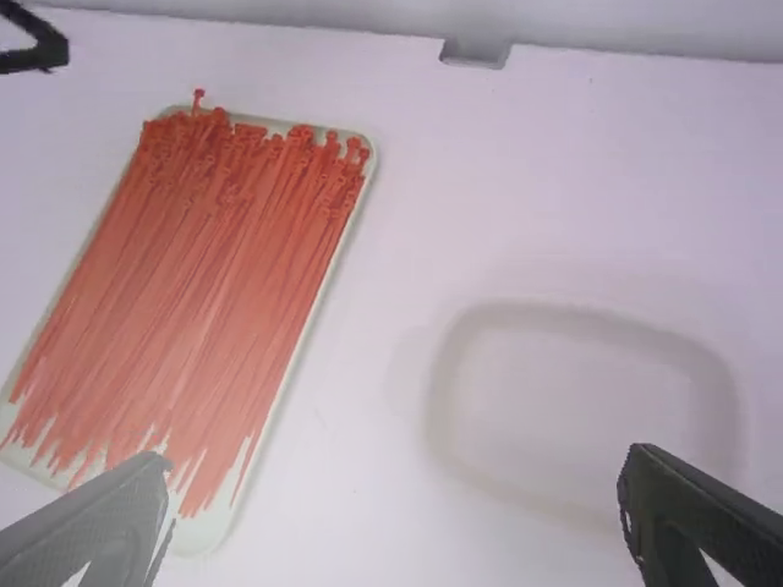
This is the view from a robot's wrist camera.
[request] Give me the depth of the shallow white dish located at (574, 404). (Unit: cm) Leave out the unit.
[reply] 32.8
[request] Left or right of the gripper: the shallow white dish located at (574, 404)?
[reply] right
